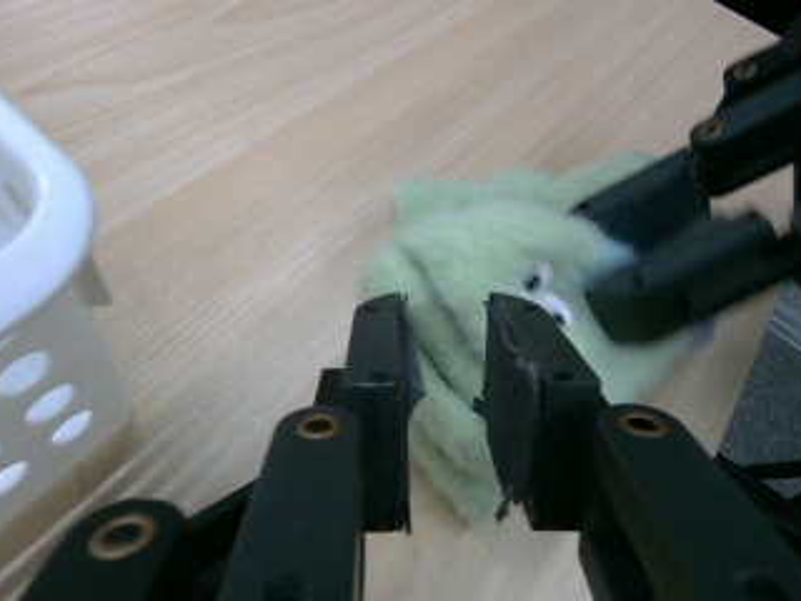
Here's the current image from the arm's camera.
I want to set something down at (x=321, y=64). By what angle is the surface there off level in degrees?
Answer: 0
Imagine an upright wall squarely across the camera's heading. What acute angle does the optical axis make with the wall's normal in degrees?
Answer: 56
